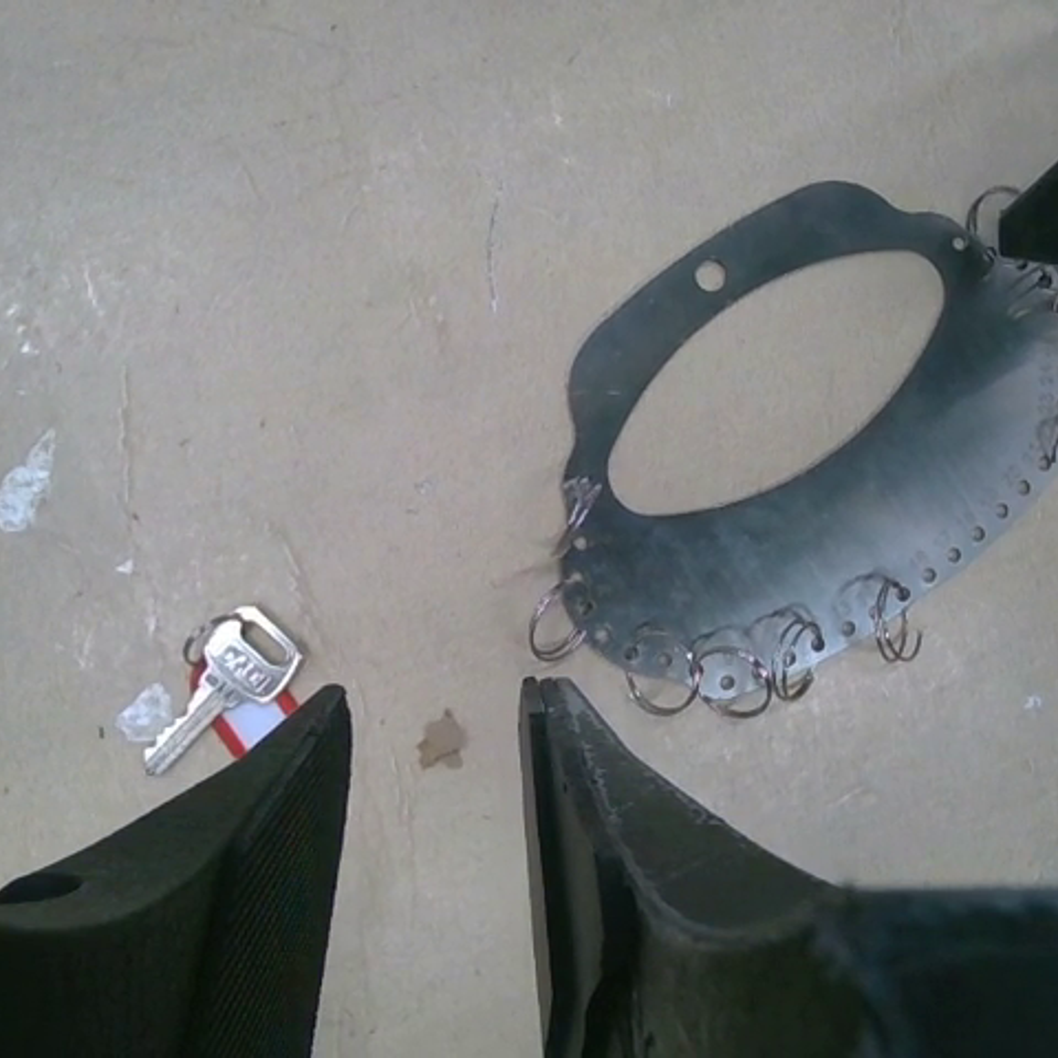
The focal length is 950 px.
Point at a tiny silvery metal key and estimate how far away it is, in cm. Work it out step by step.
Pixel: (247, 677)
Edges: (145, 760), (276, 629)
Apparent size = sqrt((276 - 145)**2 + (760 - 629)**2) = 185 px
Real size ~ 5.0 cm
Depth = focal length * real size / apparent size = 950 * 5.0 / 185 = 25.7 cm
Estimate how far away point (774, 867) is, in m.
0.08
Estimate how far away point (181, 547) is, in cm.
25.8
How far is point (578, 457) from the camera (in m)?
0.27
